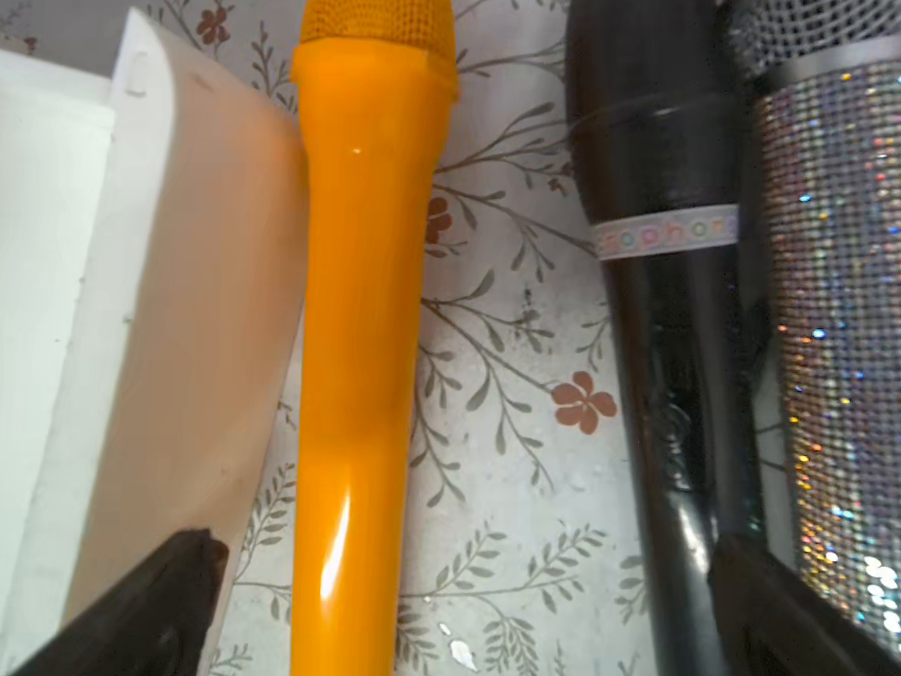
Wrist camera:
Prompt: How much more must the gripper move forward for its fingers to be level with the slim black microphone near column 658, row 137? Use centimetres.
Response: Roughly 7 cm.

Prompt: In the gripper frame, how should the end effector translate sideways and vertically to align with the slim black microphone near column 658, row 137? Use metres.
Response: Right: 0.05 m and up: 0.06 m.

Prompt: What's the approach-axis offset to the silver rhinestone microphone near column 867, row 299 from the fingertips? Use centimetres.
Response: Roughly 5 cm.

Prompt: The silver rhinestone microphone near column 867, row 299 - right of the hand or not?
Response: Yes.

